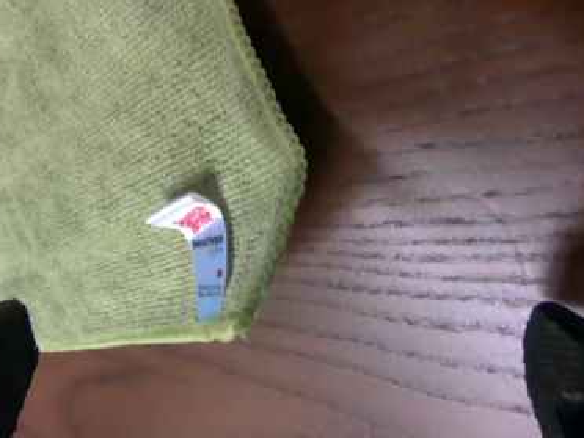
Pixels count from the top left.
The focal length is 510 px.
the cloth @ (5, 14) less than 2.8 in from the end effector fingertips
No
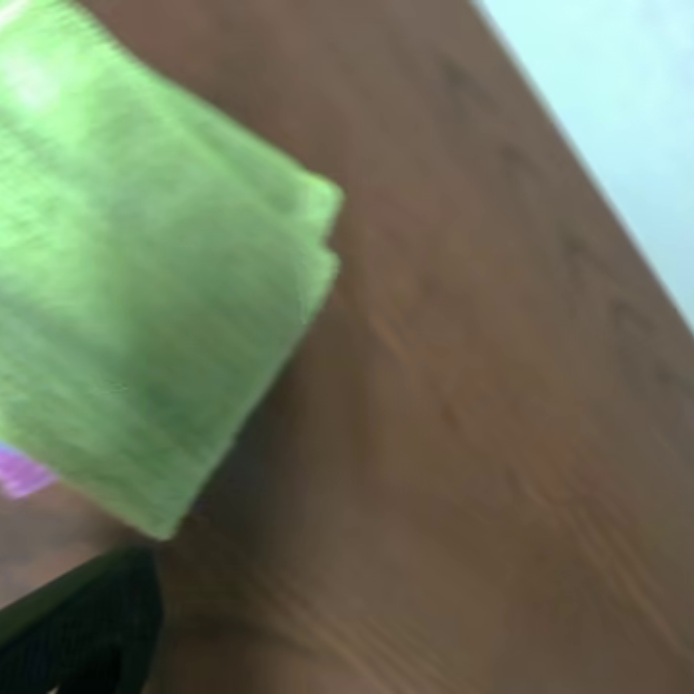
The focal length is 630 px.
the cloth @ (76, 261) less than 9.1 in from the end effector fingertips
Yes
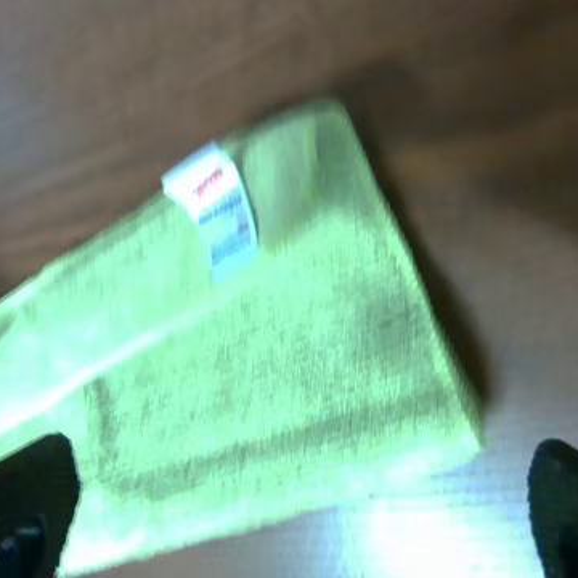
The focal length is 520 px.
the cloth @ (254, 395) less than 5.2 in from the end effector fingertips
Yes
